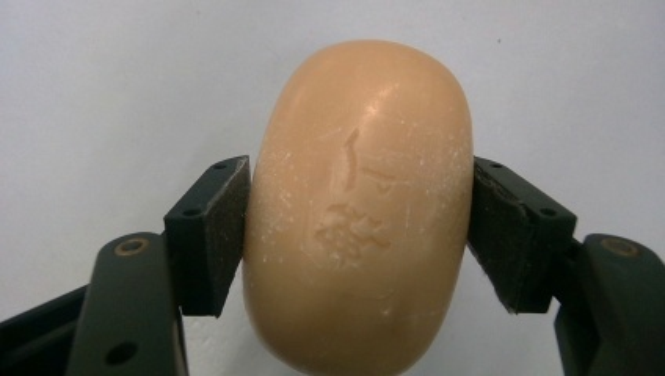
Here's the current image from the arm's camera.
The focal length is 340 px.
From the lens, the surface at [283, 169] is about 0.083 m away.
The peach oval soap bar at [358, 212] sits 0.076 m from the camera.
Between the surface at [11, 268] and the surface at [209, 223], the one that comes first in depth is the surface at [209, 223].
The picture puts the surface at [279, 257] at a depth of 0.080 m.
